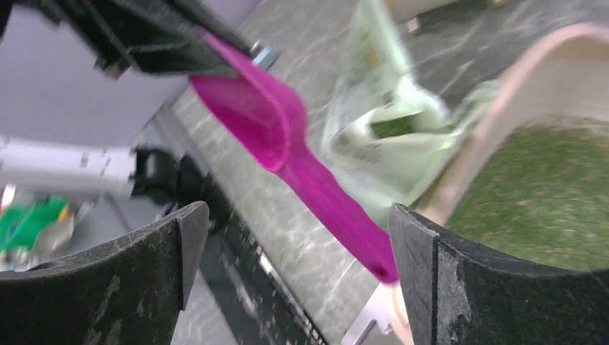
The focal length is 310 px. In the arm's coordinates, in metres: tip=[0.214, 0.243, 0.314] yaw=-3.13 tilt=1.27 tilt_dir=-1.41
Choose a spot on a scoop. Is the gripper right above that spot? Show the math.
Scoop: at (252, 102)
Spot straight below the gripper: (344, 231)
Error right in the image ≈ -0.054 m
Error up in the image ≈ 0.092 m
Image right, in the arm's axes = (cos(yaw), sin(yaw)) = (cos(-3.13), sin(-3.13)) = (-1.000, -0.012)
Image up, in the arm's axes = (-sin(yaw), cos(yaw)) = (0.012, -1.000)
Move = error right × image right + error up × image up = -0.054 × (-1.000, -0.012) + 0.092 × (0.012, -1.000) = (0.055, -0.091) m
New position = tip + move = (0.214, 0.243) + (0.055, -0.091) = (0.269, 0.152) m
Length of the move = √(0.055² + (-0.091)²) = 0.106 m
Lined up (within 0.02 m)? 0.106 ≥ 0.02, so no
